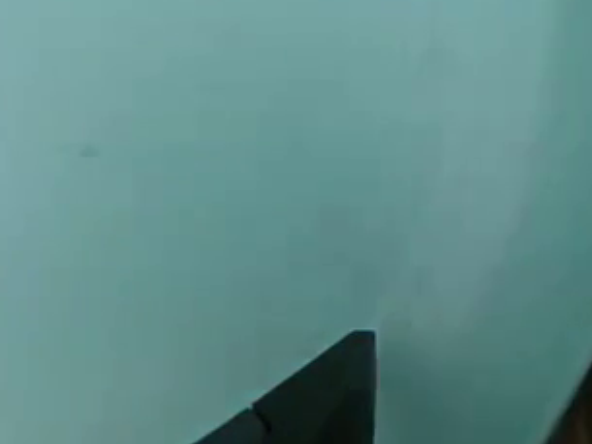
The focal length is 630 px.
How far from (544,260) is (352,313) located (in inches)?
1.42

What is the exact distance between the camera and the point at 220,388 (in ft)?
0.390

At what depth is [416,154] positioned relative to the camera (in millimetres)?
110

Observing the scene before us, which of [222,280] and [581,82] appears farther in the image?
[222,280]

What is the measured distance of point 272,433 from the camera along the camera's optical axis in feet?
0.223

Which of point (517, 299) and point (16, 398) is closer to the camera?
point (517, 299)

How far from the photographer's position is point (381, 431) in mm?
108

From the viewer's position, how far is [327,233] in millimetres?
114

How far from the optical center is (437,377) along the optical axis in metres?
0.107

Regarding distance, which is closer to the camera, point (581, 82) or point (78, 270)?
point (581, 82)

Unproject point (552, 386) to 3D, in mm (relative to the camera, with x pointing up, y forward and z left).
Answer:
(-27, 96, -42)

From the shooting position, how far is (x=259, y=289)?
0.116 meters

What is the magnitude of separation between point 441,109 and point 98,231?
0.208ft

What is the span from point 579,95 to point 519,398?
2.00 inches

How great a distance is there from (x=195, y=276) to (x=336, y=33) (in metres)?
0.049

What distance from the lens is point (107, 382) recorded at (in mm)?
121

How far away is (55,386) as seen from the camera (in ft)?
0.398

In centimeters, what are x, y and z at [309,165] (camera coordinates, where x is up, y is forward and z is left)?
(1.0, 11.2, -0.3)

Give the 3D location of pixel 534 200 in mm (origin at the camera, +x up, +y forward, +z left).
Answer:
(4, 100, -40)

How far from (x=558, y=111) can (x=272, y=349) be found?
6.6cm
